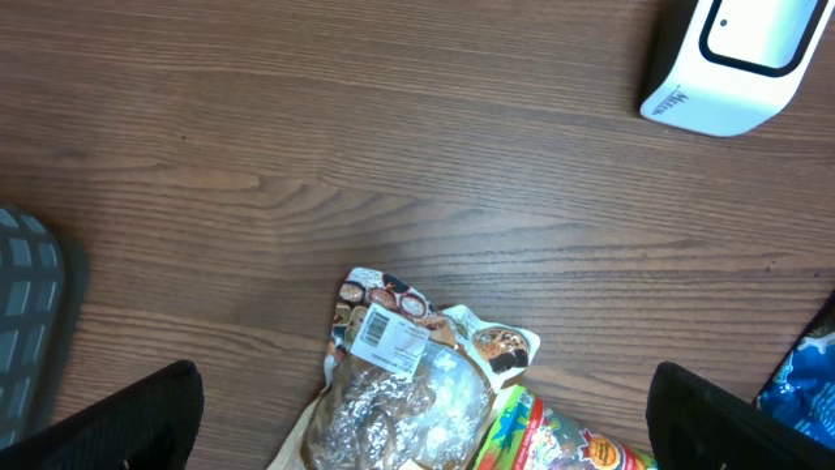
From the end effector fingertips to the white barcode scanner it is 34.1cm.
